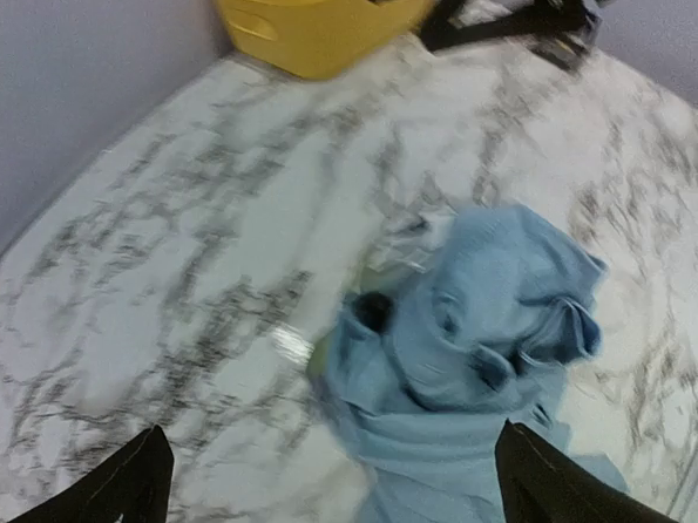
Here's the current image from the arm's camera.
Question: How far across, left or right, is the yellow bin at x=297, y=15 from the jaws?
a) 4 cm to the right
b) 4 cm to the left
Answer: b

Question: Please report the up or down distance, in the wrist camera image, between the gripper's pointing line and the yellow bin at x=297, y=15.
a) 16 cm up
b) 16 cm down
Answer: a

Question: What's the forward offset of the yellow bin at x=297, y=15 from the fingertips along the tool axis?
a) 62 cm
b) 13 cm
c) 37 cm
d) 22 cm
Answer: c

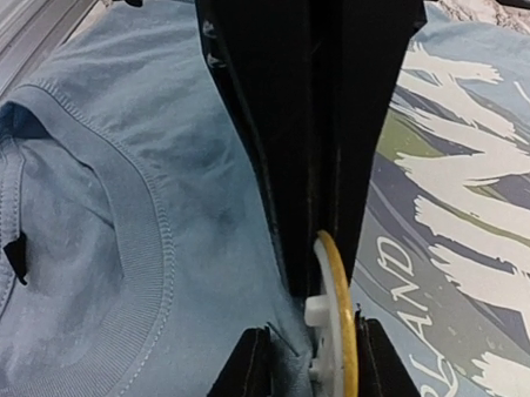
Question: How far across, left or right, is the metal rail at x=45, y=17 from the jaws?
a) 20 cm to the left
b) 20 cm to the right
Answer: a

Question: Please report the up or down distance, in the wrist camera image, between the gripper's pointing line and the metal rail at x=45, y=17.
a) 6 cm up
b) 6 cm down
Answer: a

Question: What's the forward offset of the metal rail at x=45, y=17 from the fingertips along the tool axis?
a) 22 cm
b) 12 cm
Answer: a

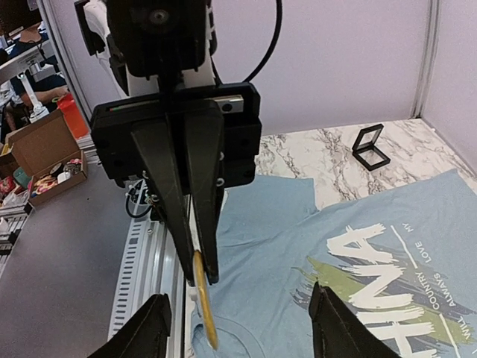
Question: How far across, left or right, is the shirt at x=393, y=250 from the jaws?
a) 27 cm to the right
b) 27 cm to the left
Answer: a

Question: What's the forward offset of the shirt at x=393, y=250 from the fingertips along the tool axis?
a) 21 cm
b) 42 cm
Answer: a

